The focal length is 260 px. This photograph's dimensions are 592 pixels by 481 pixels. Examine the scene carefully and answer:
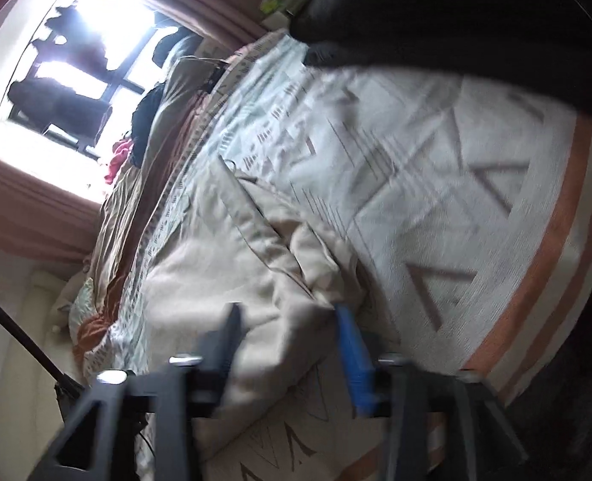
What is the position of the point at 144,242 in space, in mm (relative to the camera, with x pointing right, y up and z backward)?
(-525, -3, -841)

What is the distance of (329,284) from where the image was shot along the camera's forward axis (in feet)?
0.608

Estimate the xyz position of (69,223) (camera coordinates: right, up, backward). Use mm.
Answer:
(-1456, 124, -1293)

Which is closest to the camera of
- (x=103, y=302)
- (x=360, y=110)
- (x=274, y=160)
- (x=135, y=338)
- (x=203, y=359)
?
(x=203, y=359)

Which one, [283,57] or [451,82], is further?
[283,57]

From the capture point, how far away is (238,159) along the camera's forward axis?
483 millimetres

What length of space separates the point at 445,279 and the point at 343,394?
11.6 centimetres

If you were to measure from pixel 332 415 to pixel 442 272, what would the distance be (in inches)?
5.44

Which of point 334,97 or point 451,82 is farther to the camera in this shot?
point 334,97

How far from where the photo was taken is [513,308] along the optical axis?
4.78 inches

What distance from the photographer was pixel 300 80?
432 mm

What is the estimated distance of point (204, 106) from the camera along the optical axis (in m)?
0.835

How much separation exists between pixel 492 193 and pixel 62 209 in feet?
6.346

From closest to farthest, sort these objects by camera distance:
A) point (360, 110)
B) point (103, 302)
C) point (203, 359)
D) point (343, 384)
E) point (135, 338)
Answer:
point (203, 359)
point (343, 384)
point (360, 110)
point (135, 338)
point (103, 302)

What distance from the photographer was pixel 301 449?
18.5cm

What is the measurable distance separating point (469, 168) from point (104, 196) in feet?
6.236

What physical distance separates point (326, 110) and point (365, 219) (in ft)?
0.612

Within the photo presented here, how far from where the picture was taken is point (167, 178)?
89.0cm

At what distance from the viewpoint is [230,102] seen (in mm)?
676

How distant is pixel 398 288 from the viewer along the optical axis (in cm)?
18.5

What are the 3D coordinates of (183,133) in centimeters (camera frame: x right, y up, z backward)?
(-40.9, 39.4, -87.9)

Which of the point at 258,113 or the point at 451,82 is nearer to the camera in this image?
the point at 451,82

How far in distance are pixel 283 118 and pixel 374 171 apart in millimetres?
241
